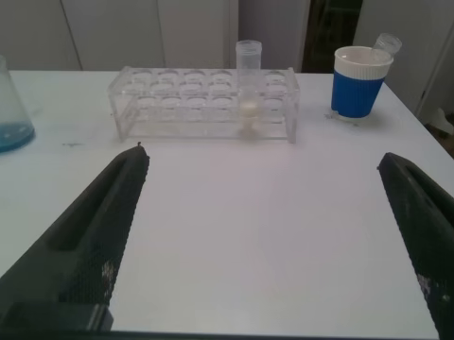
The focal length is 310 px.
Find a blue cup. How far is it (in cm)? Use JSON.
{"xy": [360, 64], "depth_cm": 39.6}
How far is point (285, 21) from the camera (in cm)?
114.4
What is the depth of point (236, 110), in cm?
39.3
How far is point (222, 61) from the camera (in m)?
1.100
